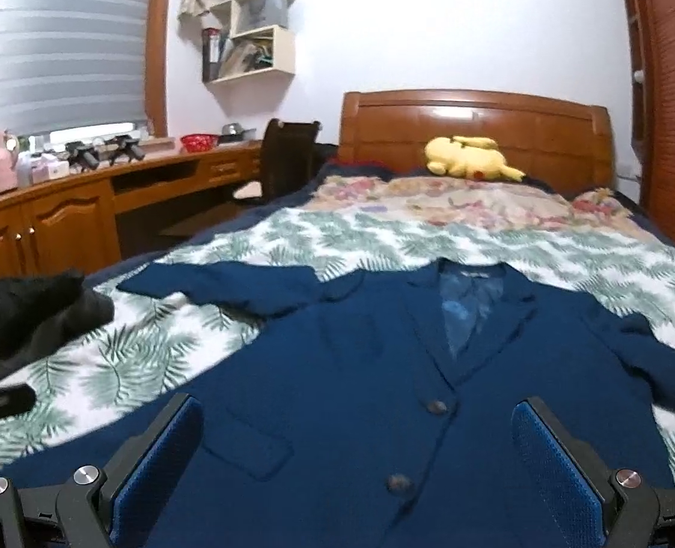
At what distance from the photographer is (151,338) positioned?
1.565ft

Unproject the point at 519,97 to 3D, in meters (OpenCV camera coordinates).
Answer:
(0.926, -0.932, 1.597)

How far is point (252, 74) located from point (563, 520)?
2296mm

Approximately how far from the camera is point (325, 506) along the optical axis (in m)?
0.219

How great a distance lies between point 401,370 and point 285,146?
1289mm

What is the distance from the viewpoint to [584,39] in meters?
1.352

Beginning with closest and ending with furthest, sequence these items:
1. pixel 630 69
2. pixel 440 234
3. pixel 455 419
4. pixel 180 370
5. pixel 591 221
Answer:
pixel 455 419, pixel 180 370, pixel 440 234, pixel 591 221, pixel 630 69

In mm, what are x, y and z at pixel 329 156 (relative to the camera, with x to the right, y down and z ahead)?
(-50, -633, 1933)

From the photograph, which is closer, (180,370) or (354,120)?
(180,370)

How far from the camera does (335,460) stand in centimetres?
26.4

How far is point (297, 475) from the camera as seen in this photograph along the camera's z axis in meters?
0.249

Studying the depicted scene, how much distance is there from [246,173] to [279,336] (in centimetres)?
169.3

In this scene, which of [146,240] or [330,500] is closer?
[330,500]

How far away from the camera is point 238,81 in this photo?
216.9 cm

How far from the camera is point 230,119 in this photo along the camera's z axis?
2.308 m

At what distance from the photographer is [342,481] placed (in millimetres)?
242

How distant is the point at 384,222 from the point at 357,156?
1.001 metres

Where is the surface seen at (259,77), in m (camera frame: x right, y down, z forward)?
(-0.511, -1.265, 2.112)

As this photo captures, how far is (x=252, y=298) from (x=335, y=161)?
1490 millimetres

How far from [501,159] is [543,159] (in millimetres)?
258

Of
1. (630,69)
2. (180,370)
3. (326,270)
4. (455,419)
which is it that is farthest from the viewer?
(630,69)

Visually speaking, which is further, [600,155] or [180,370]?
[600,155]

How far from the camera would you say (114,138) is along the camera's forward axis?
4.640 ft
